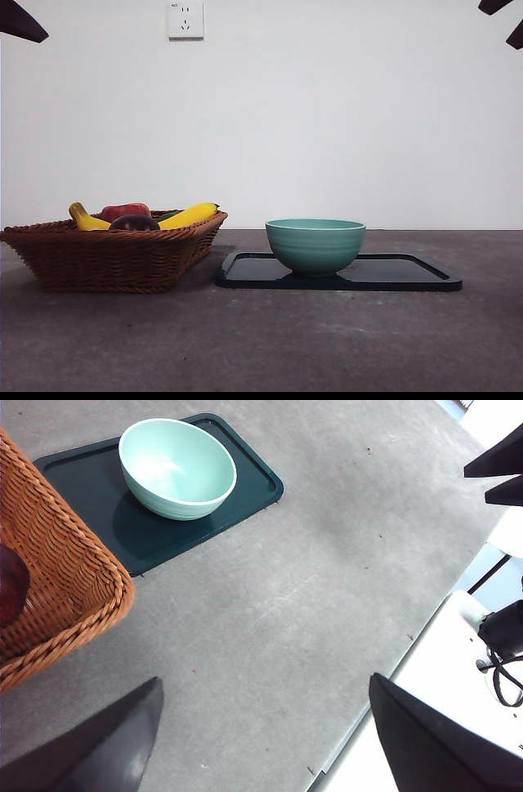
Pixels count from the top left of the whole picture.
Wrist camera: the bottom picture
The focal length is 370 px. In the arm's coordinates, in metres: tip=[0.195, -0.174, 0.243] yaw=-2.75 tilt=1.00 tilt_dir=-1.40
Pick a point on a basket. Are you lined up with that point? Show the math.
Basket: pixel (57, 580)
Spot straight below the gripper: (181, 785)
Gap right in the picture ≈ -0.132 m
Gap up in the picture ≈ 0.155 m
Picture right, in the arm's axes = (cos(yaw), sin(yaw)) = (cos(-2.75), sin(-2.75)) = (-0.924, -0.382)
Picture up, in the arm's axes = (-sin(yaw), cos(yaw)) = (0.382, -0.924)
Move = gap right × picture right + gap up × picture up = -0.132 × (-0.924, -0.382) + 0.155 × (0.382, -0.924) = (0.181, -0.093) m
Target = tip + move = (0.195, -0.174) + (0.181, -0.093) = (0.376, -0.267) m
Distance to move = √(0.181² + (-0.093)²) = 0.203 m
Lined up (within 0.02 m)? 0.203 ≥ 0.02, so no
